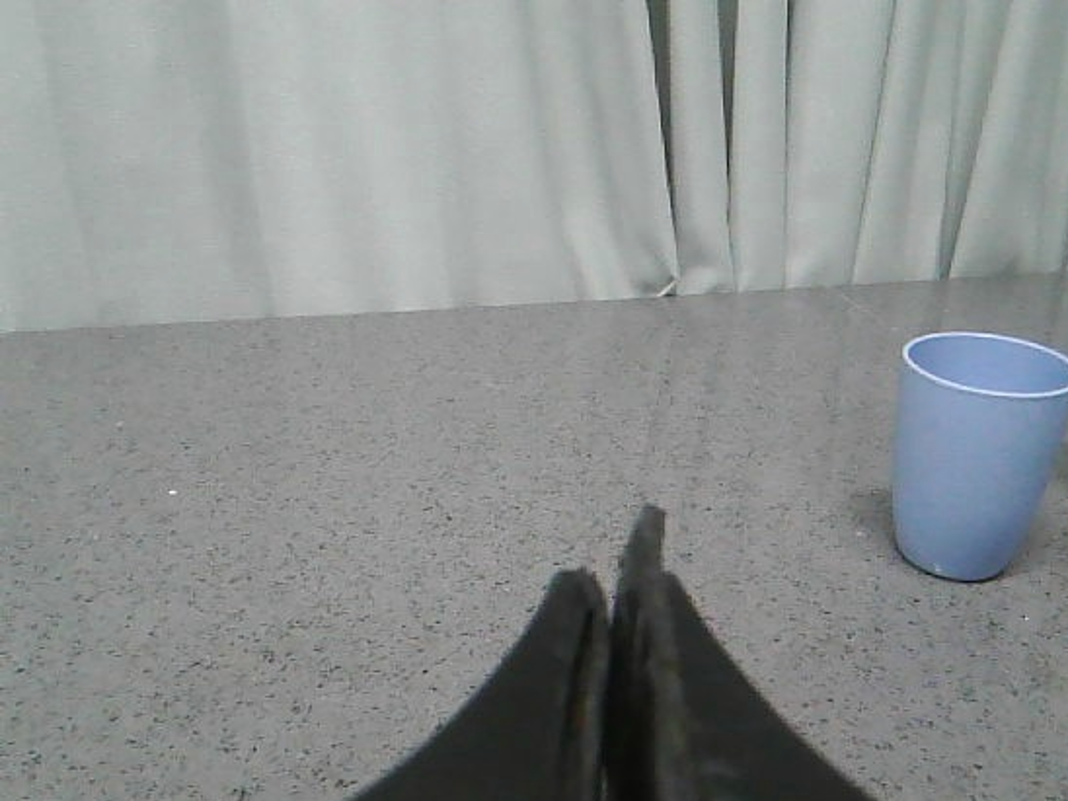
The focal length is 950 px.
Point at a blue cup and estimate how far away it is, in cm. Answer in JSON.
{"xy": [985, 404], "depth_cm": 41.1}
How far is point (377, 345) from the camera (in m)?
0.725
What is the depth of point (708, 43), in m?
0.768
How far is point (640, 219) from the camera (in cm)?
82.4
